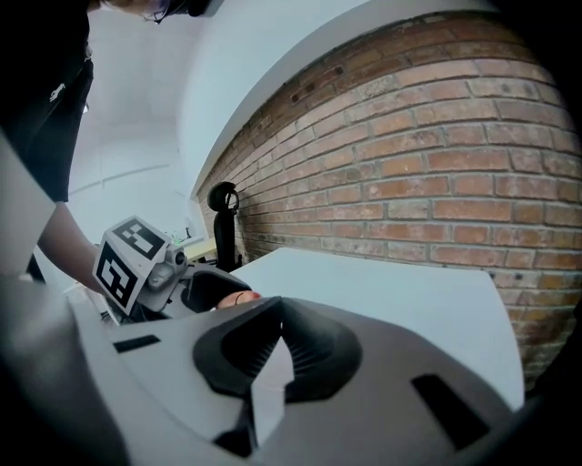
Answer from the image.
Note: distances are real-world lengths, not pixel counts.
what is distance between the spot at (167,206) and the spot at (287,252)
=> 223.9 centimetres
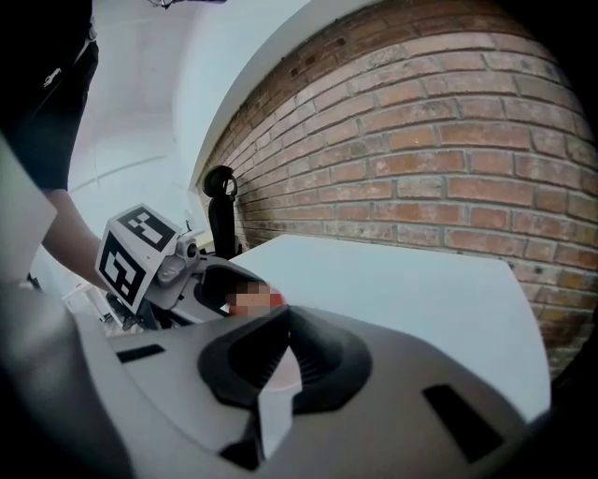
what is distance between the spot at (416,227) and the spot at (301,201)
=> 38.9 centimetres
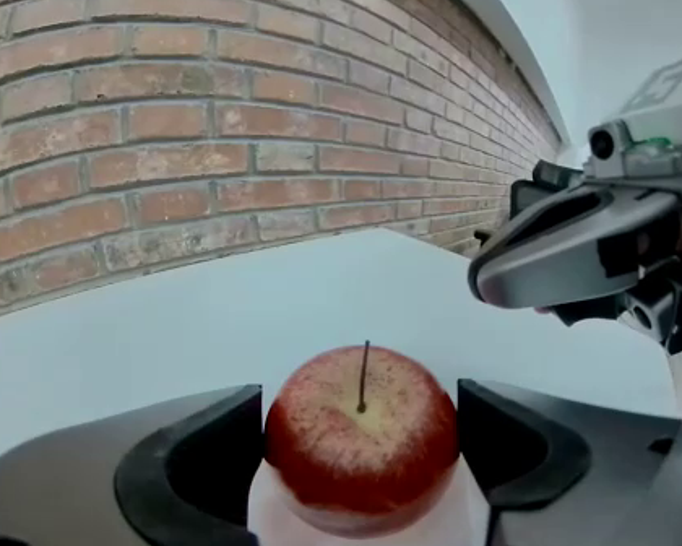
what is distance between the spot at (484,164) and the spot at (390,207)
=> 58.9 centimetres
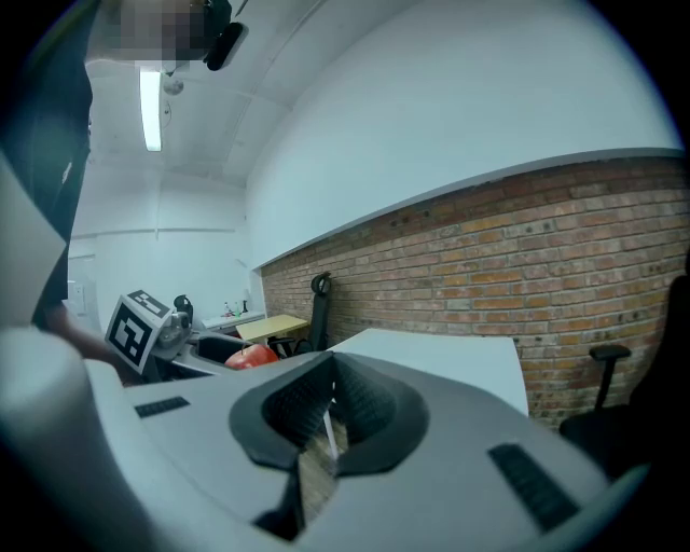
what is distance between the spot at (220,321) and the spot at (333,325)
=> 139.9 centimetres
